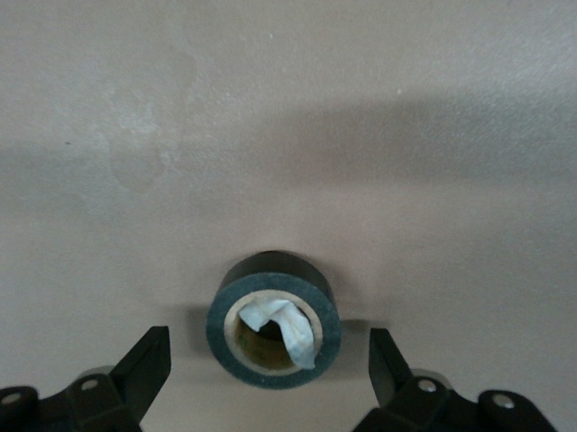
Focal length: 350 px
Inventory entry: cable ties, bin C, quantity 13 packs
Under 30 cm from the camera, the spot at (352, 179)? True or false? true
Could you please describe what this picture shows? A dark roll of tape with a pale, crumpled piece of material in its core sits on a plain greyish surface between two black gripper fingers.
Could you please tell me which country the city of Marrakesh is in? Marrakesh is in Morocco.
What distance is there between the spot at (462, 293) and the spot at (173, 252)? 12.2 cm
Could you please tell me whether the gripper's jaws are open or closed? Open
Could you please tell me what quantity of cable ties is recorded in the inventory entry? The entry records 13 packs of cable ties.
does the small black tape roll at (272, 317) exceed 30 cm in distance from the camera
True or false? false
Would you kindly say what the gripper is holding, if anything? Nothing
